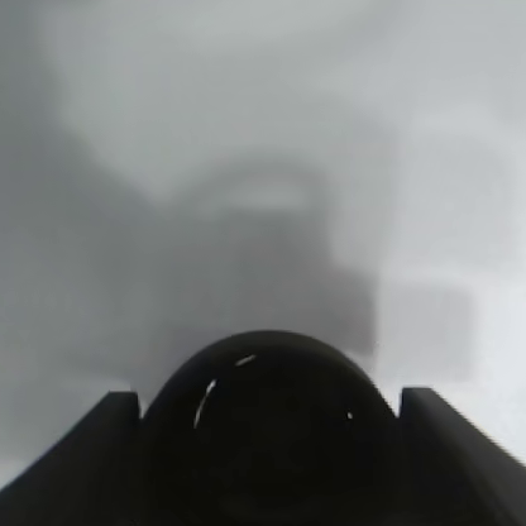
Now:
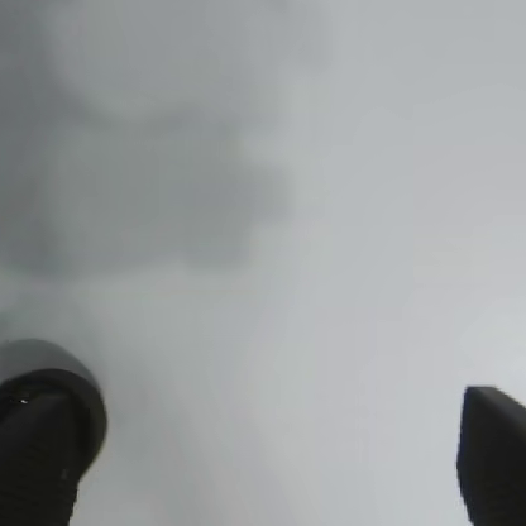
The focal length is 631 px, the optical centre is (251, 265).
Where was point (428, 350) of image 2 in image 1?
out of view
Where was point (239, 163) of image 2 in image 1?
out of view
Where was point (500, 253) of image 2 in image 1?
out of view
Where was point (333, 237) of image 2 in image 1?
out of view
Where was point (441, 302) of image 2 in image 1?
out of view
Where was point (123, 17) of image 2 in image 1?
out of view
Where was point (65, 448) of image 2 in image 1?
on the gripper
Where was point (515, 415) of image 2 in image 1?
on the gripper
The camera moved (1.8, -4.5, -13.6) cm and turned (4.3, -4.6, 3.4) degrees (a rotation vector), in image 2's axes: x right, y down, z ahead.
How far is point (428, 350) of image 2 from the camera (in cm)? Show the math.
Same point in image 1: out of view, so can't triangulate
Estimated depth ≈ 25.4 cm
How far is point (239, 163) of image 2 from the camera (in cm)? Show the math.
Same point in image 1: out of view, so can't triangulate
Estimated depth ≈ 25.6 cm
